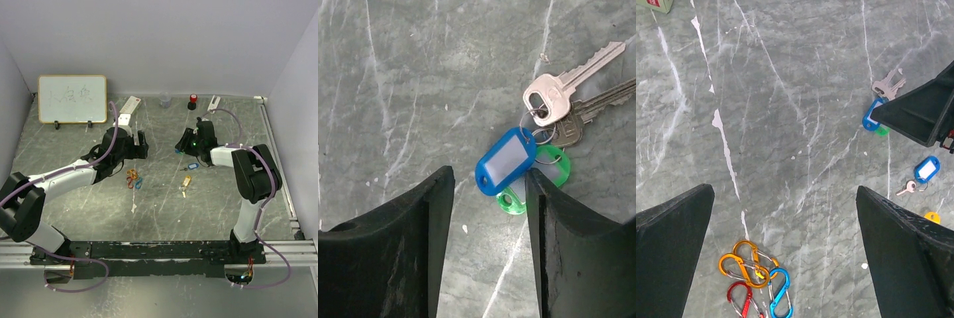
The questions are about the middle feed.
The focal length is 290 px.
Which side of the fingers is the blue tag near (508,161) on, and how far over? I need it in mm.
7 millimetres to the right
